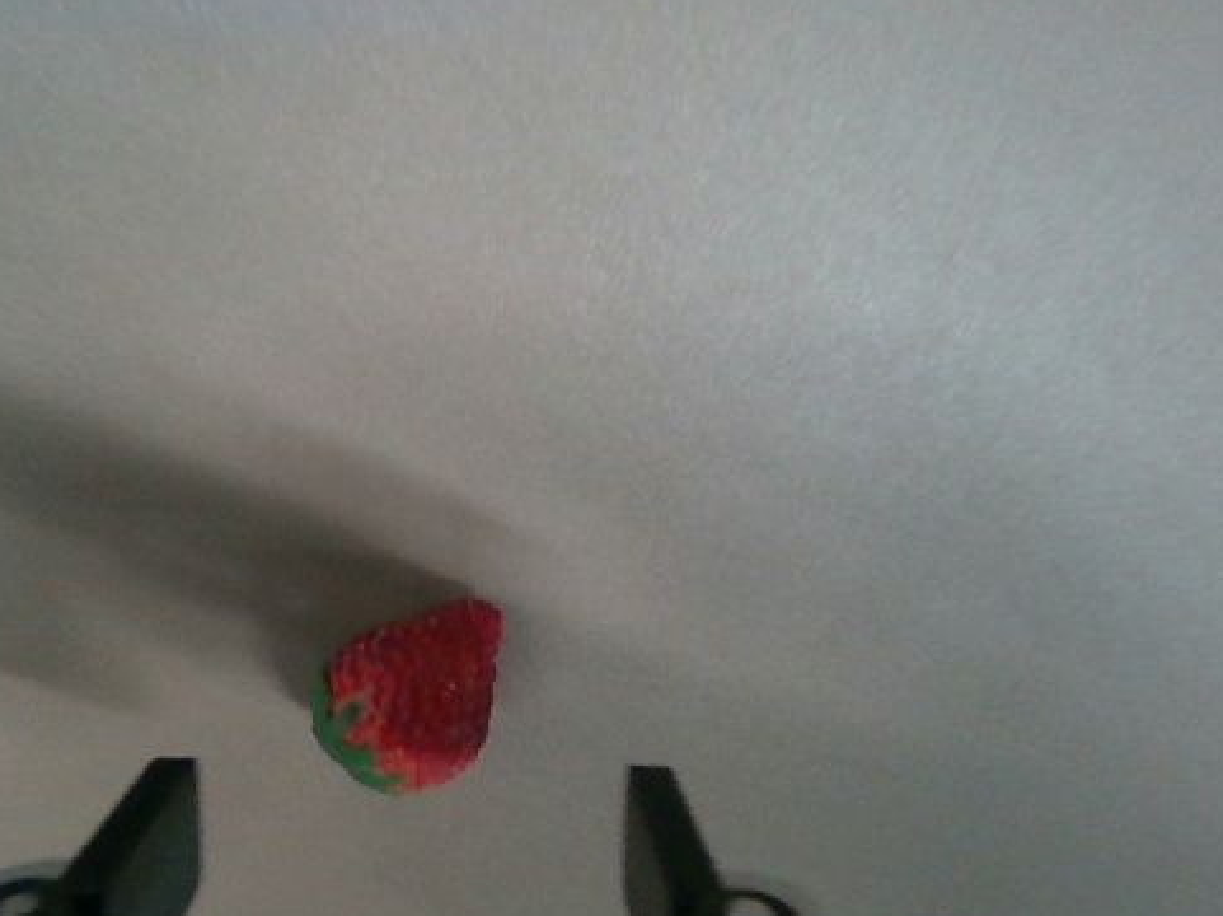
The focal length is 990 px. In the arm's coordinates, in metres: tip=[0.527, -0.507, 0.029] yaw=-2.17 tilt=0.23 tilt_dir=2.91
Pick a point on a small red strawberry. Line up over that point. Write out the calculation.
Small red strawberry: at (405, 700)
Going straight down, the gripper lands at: (409, 794)
Gap right in the picture: about 0.000 m
Gap up in the picture: about 0.017 m
Picture right, in the arm's axes = (cos(yaw), sin(yaw)) = (cos(-2.17), sin(-2.17)) = (-0.564, -0.826)
Picture up, in the arm's axes = (-sin(yaw), cos(yaw)) = (0.826, -0.564)
Move = gap right * picture right + gap up * picture up = 0.000 * (-0.564, -0.826) + 0.017 * (0.826, -0.564) = (0.014, -0.010) m
New position = tip + move = (0.527, -0.507) + (0.014, -0.010) = (0.541, -0.517) m
Length of the move = sqrt(0.014^2 + (-0.010)^2) = 0.017 m
Lined up already (within 0.02 m)? 0.017 < 0.02, so yes
